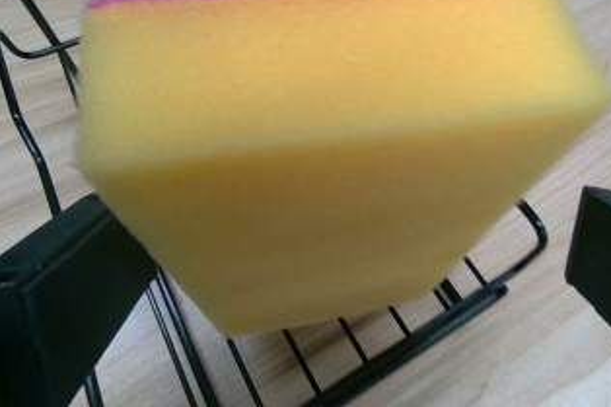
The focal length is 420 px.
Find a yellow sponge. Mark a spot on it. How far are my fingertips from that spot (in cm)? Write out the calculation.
Where the fingertips would meet: at (353, 201), depth ≈ 11.4 cm
Yellow sponge: at (323, 145), depth ≈ 5.2 cm
Ahead = object depth - fingertip depth = 5.2 - 11.4 = -6.2 cm
Right of the fingertips ≈ -0.9 cm
Down from the fingertips ≈ -1.1 cm
Straight-line distance = √(ahead² + right² + down²) = √((-6.2)² + (-0.9)² + (-1.1)²) = 6.4 cm
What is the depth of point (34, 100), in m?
0.226
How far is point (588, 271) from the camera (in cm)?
8.4
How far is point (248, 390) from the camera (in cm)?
16.3
